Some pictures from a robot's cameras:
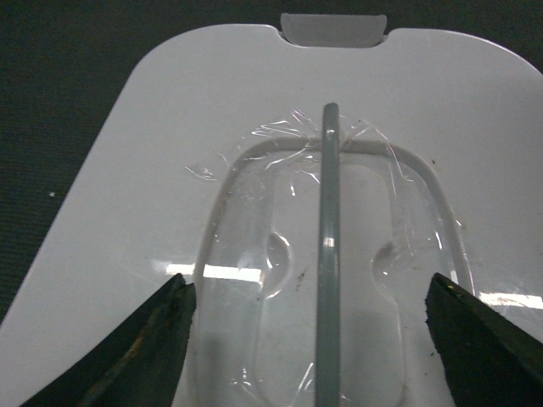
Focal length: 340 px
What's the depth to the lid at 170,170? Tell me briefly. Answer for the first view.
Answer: Depth: 15.1 cm.
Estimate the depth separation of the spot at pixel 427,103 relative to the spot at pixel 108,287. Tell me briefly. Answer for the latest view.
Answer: 4.3 cm farther.
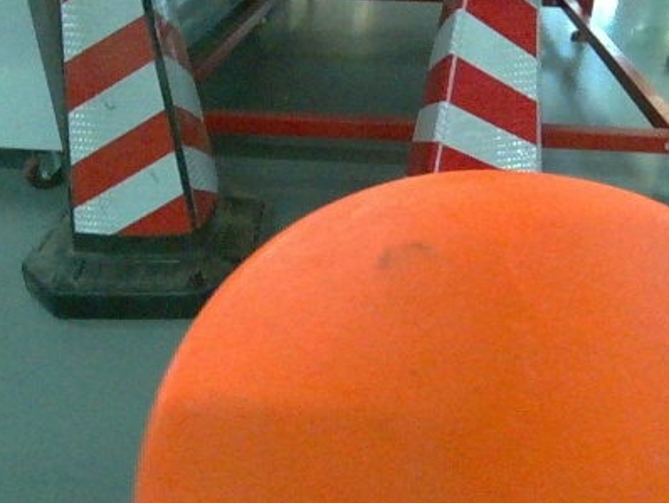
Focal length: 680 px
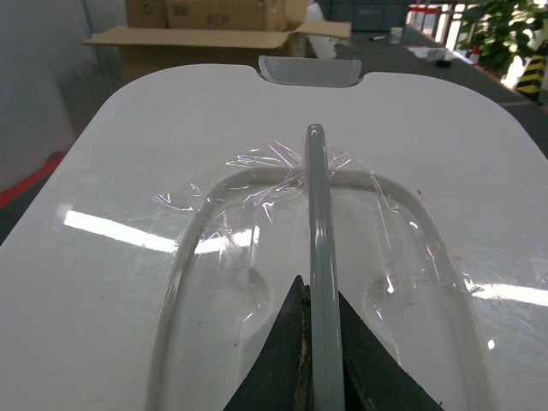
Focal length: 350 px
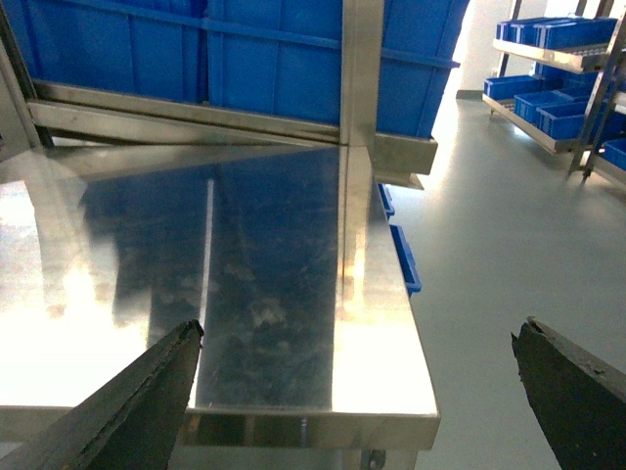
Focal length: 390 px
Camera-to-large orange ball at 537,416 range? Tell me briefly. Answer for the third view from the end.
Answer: The large orange ball at 537,416 sits about 6.9 cm away.
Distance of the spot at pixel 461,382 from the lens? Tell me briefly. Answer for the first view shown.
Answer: It's 8.2 cm away.
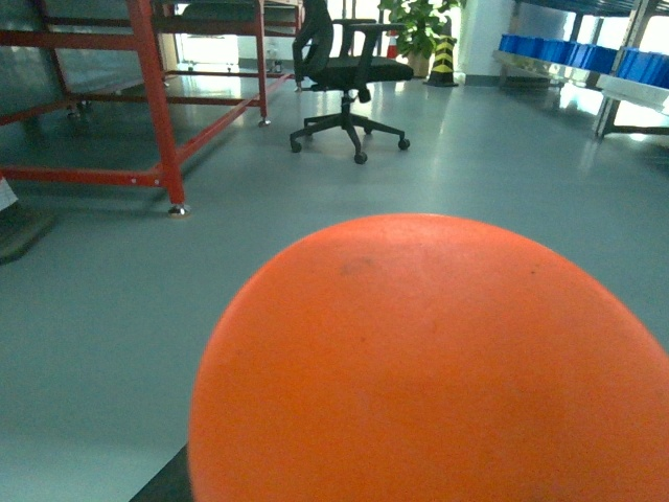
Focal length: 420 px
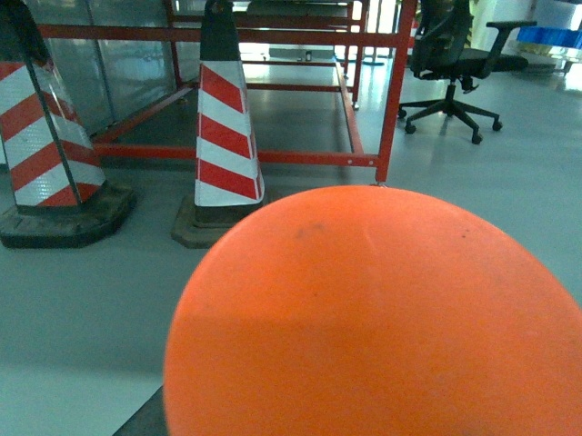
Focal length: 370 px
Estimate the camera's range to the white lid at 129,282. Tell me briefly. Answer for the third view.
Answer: Close to 11.9 cm.
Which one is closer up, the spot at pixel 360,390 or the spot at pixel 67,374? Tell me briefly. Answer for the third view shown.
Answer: The spot at pixel 360,390 is in front.
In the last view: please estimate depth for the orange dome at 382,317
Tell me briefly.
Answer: The depth is 7.5 cm.
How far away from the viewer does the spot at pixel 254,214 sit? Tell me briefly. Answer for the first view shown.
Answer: It's about 13.9 cm away.
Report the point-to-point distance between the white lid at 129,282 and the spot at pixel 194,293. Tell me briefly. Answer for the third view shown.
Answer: Roughly 2.3 cm.
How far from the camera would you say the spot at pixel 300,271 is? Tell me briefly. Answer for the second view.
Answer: The spot at pixel 300,271 sits about 9.3 cm away.
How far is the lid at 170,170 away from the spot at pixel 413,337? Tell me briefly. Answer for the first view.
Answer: Estimated: 11.7 cm.
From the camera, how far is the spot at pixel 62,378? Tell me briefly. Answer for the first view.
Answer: Somewhere near 6.3 cm.
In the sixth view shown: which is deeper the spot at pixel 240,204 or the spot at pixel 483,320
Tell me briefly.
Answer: I think the spot at pixel 240,204.
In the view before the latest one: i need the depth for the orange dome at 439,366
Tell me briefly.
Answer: About 6.8 cm from the camera.
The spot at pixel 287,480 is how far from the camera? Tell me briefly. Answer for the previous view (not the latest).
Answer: Its depth is about 6.1 cm.
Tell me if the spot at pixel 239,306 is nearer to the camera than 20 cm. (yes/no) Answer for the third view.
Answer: Yes.
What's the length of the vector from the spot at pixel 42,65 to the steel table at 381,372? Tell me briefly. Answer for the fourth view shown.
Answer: About 92.9 cm apart.
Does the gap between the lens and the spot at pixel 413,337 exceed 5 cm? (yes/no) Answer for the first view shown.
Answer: Yes.
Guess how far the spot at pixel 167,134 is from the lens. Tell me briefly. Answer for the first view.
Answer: Roughly 16.2 cm.
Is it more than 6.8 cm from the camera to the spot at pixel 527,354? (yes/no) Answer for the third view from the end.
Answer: Yes.
